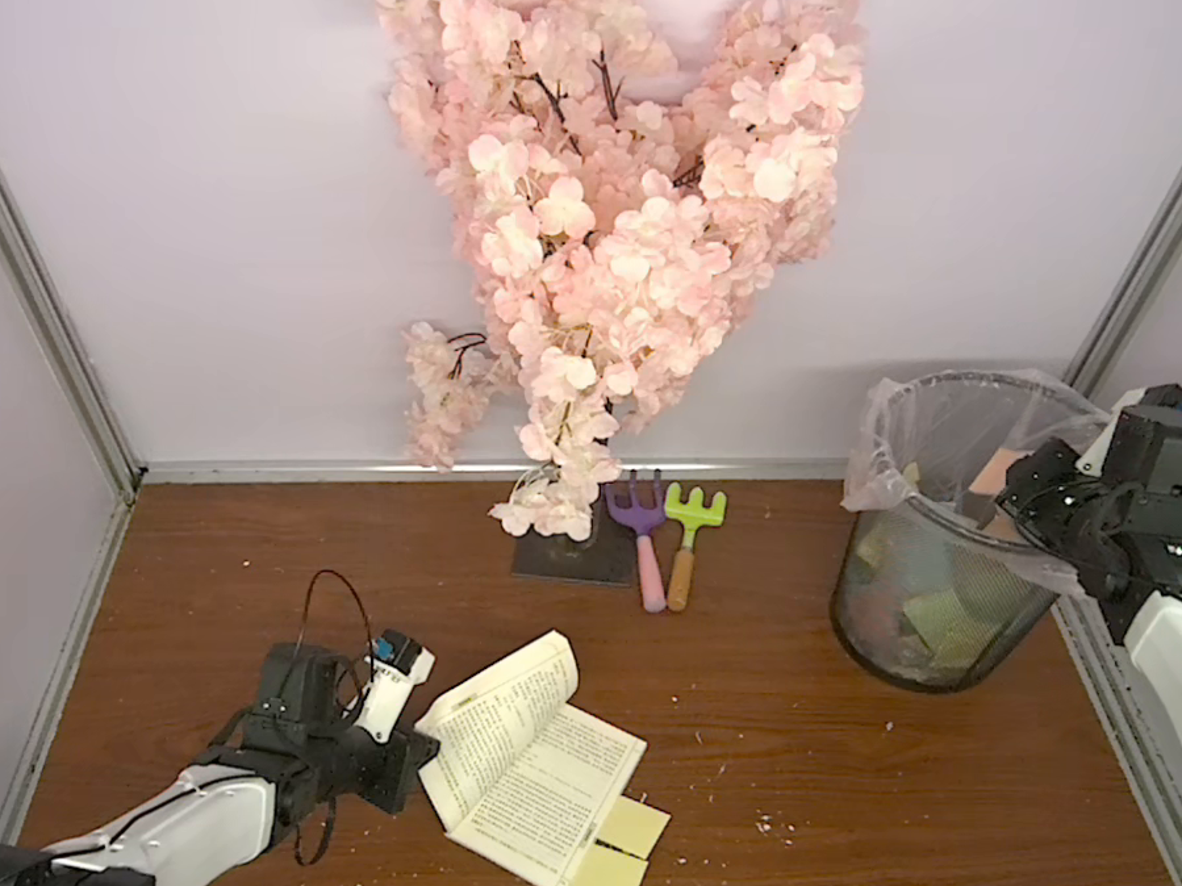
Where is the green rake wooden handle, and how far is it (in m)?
(692, 512), 1.196 m
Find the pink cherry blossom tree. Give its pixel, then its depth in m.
(593, 228), 0.674 m
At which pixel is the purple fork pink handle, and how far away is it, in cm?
(638, 515), 118.4 cm
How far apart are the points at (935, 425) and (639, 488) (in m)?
0.365
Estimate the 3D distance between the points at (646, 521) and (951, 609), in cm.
37.7
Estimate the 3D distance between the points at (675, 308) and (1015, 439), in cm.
47.2
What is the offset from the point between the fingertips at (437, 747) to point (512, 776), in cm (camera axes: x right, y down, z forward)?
7.2, 3.6, 3.5
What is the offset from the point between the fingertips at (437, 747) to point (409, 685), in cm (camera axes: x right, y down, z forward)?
-1.7, -7.0, -7.8
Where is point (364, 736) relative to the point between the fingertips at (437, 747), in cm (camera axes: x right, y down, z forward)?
-5.3, -2.9, -9.9
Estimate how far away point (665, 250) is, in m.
0.616
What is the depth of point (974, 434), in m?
0.978
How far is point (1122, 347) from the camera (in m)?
1.079
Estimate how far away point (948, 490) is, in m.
1.036
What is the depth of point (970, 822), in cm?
92.0
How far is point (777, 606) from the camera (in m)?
1.111
